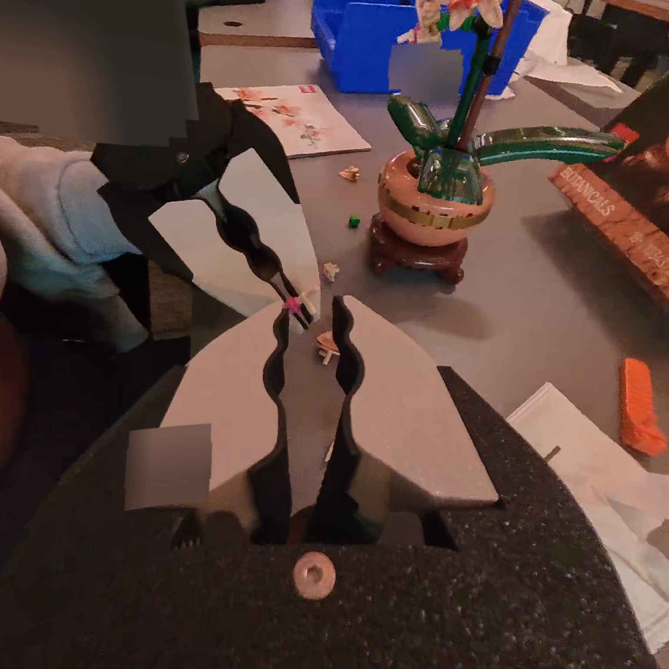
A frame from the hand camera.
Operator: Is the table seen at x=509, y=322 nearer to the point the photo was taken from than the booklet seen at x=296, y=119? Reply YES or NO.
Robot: YES
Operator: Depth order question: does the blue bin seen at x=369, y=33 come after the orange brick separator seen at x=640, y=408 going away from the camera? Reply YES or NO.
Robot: YES
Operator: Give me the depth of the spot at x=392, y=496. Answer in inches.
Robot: Estimated at 2.6 inches.
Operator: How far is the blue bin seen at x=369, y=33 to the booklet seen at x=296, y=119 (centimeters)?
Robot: Roughly 15.1 centimeters.
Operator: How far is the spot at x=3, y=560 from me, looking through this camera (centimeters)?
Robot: The depth is 18.1 centimeters.
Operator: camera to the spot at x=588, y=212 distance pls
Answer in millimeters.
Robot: Looks like 305 millimeters.
